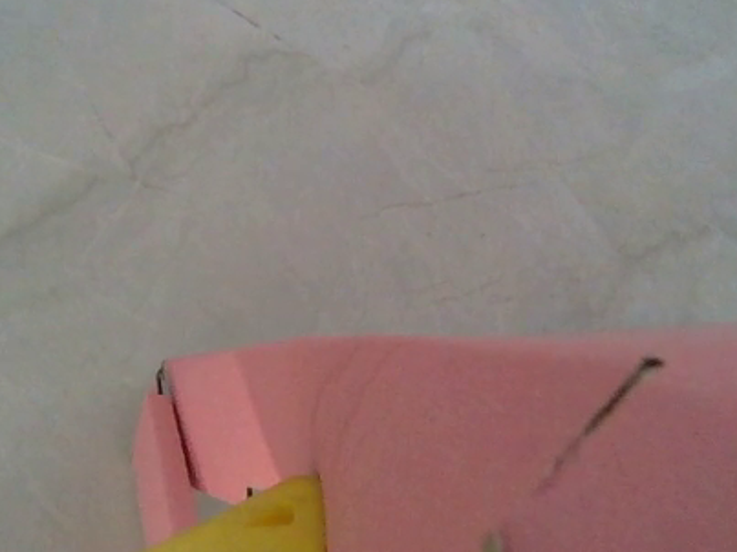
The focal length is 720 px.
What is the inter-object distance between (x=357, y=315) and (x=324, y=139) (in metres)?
0.056

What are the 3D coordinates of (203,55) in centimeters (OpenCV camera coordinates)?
(-4.9, -6.6, 20.9)

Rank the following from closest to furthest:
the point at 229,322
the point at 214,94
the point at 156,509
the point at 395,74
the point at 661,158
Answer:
the point at 156,509 → the point at 229,322 → the point at 214,94 → the point at 395,74 → the point at 661,158

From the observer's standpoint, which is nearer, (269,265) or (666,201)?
(269,265)

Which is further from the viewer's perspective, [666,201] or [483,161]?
[666,201]

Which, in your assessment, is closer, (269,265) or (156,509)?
(156,509)

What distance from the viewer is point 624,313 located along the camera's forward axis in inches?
10.00

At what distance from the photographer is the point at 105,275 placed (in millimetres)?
175

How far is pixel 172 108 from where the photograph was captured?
0.198 meters

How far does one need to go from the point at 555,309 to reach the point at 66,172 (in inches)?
6.12

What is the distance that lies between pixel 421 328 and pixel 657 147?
14.7cm

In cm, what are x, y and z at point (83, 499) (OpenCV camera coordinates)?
(-6.3, 5.0, 15.6)

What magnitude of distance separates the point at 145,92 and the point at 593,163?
0.166 metres

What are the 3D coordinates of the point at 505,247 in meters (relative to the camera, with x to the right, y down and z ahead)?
(0.045, -0.009, 0.239)

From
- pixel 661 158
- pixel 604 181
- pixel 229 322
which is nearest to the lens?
pixel 229 322

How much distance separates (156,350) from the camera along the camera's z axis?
0.175 metres

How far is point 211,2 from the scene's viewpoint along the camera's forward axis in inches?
8.52

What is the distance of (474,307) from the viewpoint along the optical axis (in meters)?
0.225

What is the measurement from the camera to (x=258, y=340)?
188 millimetres

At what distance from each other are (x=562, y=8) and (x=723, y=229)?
11.2cm

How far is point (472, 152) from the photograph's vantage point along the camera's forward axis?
0.246 m

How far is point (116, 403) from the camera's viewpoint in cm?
16.6

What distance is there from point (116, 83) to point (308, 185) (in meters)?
0.061
